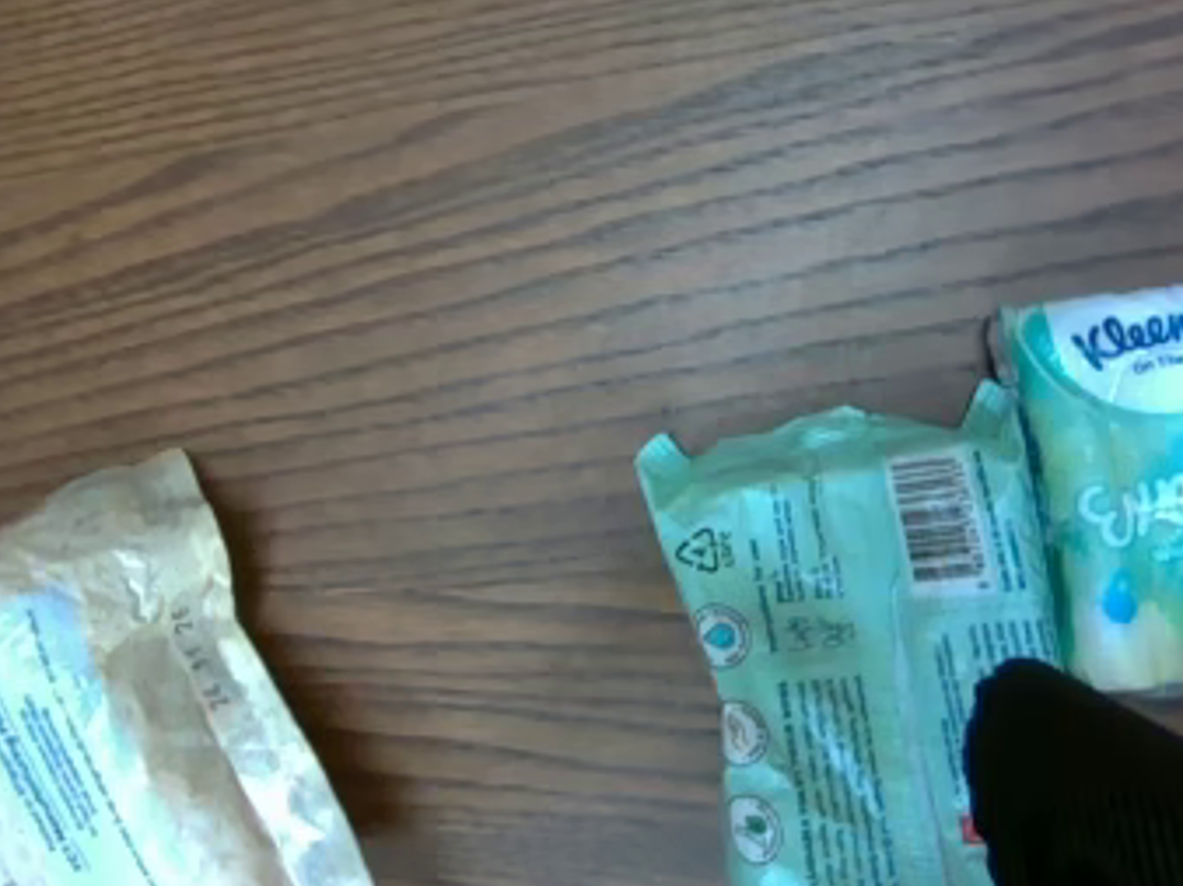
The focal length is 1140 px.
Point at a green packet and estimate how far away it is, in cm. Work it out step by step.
Position in the image: (845, 527)
Edge pixels: (723, 702), (1054, 646)
Size in pixels = √((1054 − 723)² + (702 − 646)²) = 336 px
True size ≈ 6.4 cm
Depth = focal length × true size / size in pixels = 1140 × 6.4 / 336 = 21.7 cm
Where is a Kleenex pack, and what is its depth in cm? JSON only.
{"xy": [1174, 376], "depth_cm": 20.9}
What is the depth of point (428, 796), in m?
0.28
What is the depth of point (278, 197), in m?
0.30
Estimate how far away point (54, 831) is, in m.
0.26
